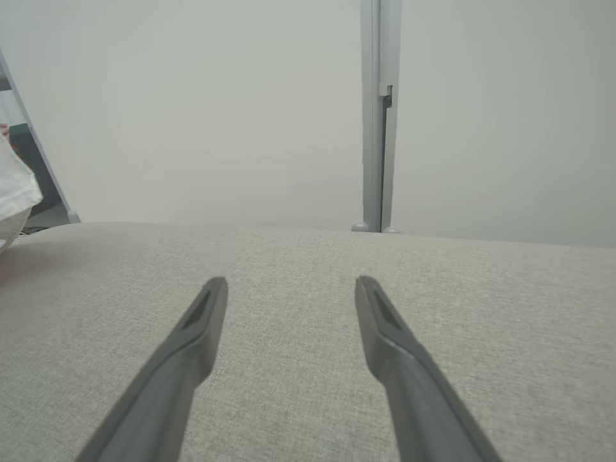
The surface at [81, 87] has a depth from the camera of 0.77 m.
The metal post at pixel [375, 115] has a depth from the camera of 0.61 m.
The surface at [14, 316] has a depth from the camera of 0.26 m.
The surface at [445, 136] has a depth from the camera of 0.57 m.
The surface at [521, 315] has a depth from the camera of 0.22 m.
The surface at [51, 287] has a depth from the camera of 0.31 m.
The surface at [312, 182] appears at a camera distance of 0.70 m.
